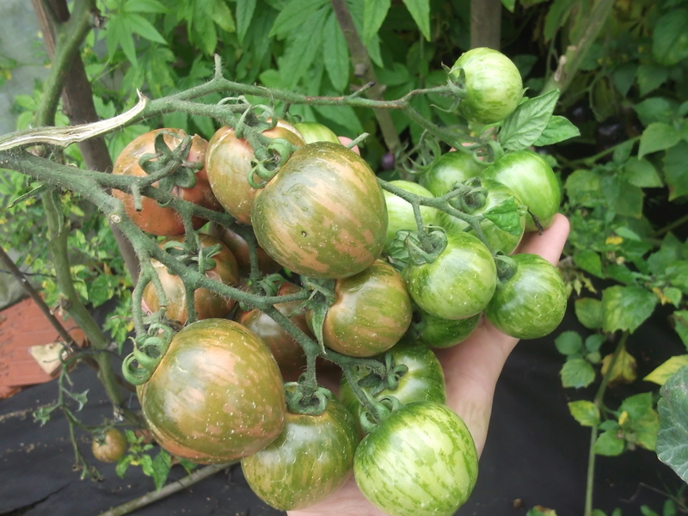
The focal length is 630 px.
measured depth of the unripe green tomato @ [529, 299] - 25 centimeters
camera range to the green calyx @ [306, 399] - 23 centimeters
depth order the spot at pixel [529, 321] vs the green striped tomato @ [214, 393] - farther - the spot at pixel [529, 321]
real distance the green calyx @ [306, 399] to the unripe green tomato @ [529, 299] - 9 centimeters
